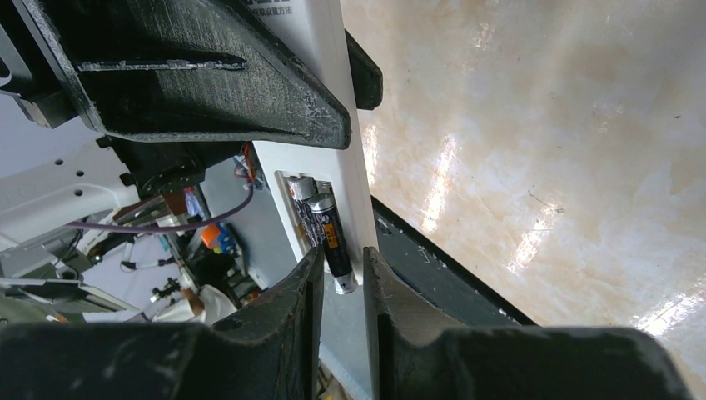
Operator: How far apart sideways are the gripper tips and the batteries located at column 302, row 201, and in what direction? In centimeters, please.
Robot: left 1.5
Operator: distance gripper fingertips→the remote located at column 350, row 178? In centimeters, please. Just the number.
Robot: 3.7
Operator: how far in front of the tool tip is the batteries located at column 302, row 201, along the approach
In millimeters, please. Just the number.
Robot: 9
